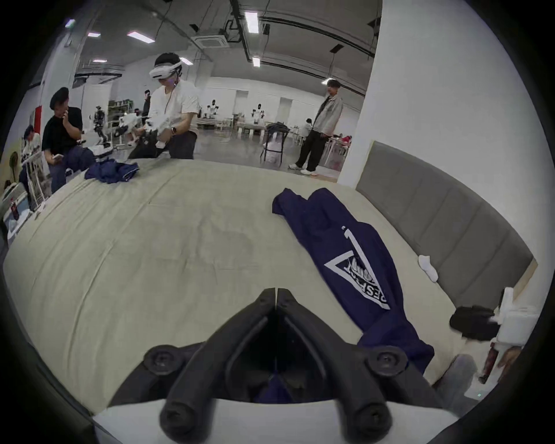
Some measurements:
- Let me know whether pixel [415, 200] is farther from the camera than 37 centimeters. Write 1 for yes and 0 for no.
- 1
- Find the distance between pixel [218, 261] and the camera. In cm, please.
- about 34.4 centimeters
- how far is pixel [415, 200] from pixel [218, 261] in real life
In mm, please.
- about 849 millimeters
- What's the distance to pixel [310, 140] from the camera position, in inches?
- about 99.0 inches
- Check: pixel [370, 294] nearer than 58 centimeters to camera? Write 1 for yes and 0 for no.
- 1
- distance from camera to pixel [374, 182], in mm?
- about 896 millimeters
